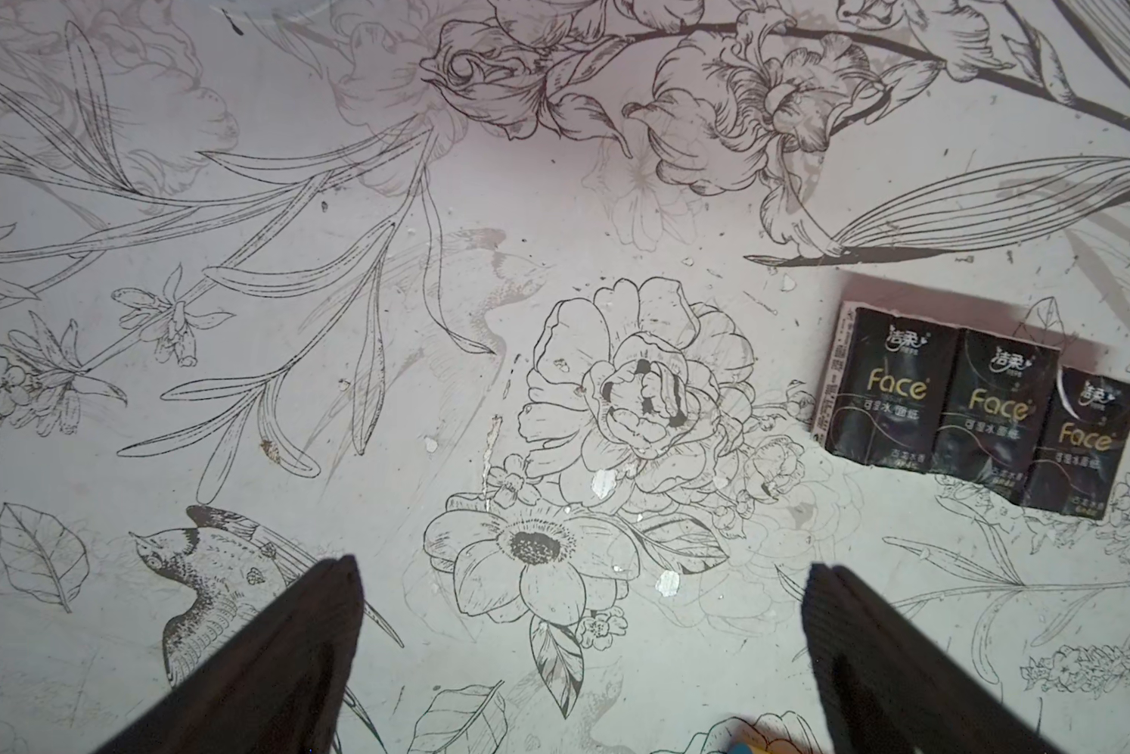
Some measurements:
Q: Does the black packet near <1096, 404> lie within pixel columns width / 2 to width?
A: Yes
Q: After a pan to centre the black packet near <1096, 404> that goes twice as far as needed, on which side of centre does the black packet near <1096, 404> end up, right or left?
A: Left
